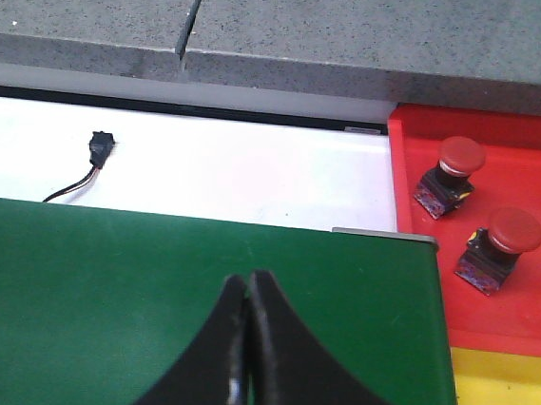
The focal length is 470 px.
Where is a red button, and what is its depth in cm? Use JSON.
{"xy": [514, 231], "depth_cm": 34.6}
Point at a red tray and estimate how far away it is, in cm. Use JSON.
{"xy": [510, 321], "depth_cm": 38.2}
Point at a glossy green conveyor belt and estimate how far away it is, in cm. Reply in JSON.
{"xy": [72, 303], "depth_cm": 31.7}
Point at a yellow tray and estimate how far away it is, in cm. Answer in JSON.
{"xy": [501, 388], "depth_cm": 35.2}
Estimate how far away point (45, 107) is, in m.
0.529
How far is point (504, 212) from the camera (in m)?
0.357
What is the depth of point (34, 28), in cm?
46.1
